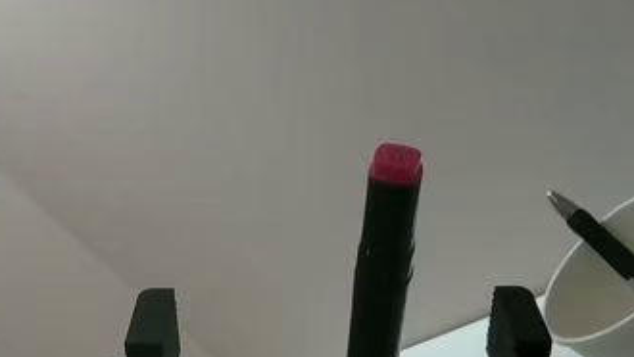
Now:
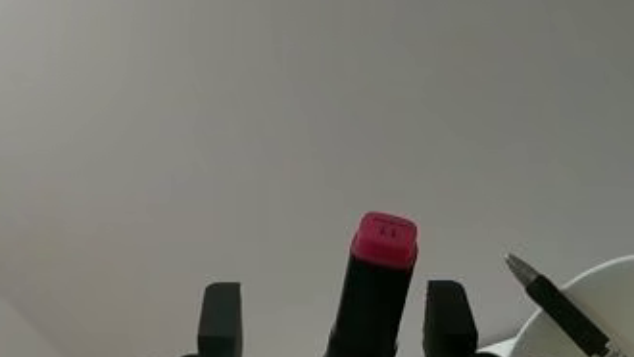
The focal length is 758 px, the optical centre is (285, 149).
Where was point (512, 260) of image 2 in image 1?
[553, 196]
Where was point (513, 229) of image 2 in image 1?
[572, 174]
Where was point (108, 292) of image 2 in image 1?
[200, 255]
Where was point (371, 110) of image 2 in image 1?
[430, 68]
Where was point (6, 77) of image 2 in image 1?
[97, 60]
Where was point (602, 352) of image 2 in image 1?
out of view
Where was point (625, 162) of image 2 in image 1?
out of view
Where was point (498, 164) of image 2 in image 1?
[553, 112]
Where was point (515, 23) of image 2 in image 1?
out of view
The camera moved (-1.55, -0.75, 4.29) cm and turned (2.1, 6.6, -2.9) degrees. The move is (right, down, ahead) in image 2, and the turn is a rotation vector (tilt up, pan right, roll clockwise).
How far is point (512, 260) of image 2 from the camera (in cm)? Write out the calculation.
Match in image 1: (553, 196)
Lens distortion: small
Corrected for the turn = (553, 196) rotated by (-2.1, -6.6, 2.9) degrees = (456, 233)
Shift in x = 456 - 512 = -56 px
Pixels from centre = 456 - 285 = 171 px
Depth = (focal length × move right - pixels from centre × move ahead) / shift = (758 × (-1.55) - 171 × 4.29) / (-56) = (-1174.9 - 733.59) / (-56) = -1908.49 / (-56) = 34.1 cm
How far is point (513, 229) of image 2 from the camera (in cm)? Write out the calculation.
Match in image 1: (572, 174)
Lens distortion: small
Corrected for the turn = (572, 174) rotated by (-2.1, -6.6, 2.9) degrees = (474, 212)
Shift in x = 474 - 513 = -39 px
Pixels from centre = 474 - 285 = 189 px
Depth = (focal length × move right - pixels from centre × move ahead) / shift = (758 × (-1.55) - 189 × 4.29) / (-39) = (-1174.9 - 810.81) / (-39) = -1985.71 / (-39) = 50.9 cm
